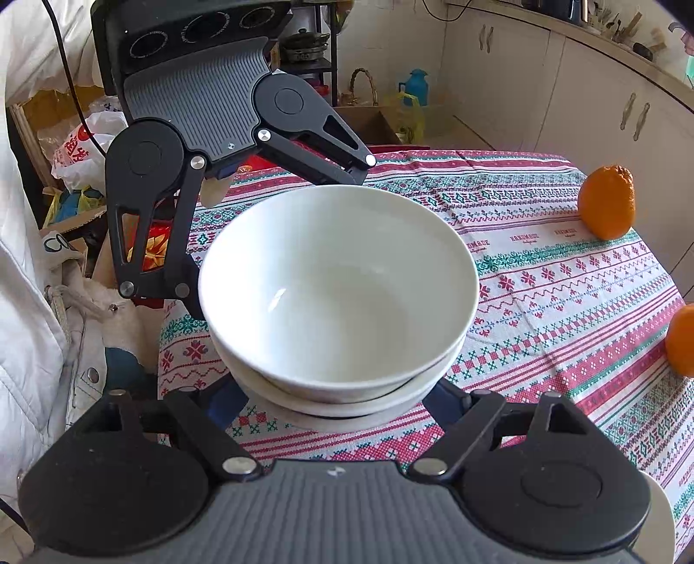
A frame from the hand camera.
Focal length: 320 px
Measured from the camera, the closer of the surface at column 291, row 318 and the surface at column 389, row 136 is the surface at column 291, row 318.
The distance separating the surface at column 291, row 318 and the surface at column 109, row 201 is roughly 10.6cm.
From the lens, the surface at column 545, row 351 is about 21.4cm away.
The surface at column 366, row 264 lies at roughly 15.7cm from the camera.
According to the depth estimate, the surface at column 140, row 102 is 11.8cm from the camera.
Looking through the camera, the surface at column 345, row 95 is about 127.9cm away.
